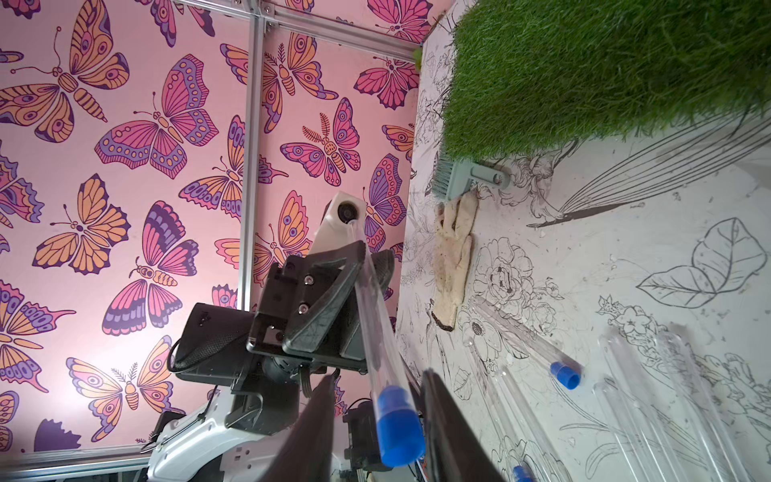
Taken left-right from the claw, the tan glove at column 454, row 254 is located 11.8 cm right.
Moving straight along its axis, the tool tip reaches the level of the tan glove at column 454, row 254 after 31.3 cm.
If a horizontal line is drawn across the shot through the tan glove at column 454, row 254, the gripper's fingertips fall below it.
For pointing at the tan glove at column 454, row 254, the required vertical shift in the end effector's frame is down.
